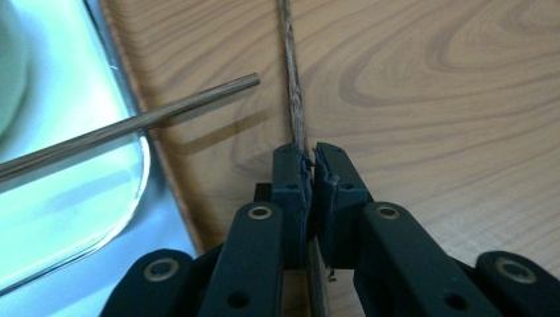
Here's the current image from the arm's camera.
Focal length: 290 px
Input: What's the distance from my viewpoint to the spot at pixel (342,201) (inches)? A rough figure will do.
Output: Depth: 3 in.
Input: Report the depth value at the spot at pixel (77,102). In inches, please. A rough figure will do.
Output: 5 in.
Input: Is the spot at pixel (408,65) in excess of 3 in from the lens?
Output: Yep
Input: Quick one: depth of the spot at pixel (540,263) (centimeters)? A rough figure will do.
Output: The depth is 11 cm.
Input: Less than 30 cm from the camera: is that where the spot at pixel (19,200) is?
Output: Yep
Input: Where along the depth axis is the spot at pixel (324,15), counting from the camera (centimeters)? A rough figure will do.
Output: The spot at pixel (324,15) sits about 14 cm away.
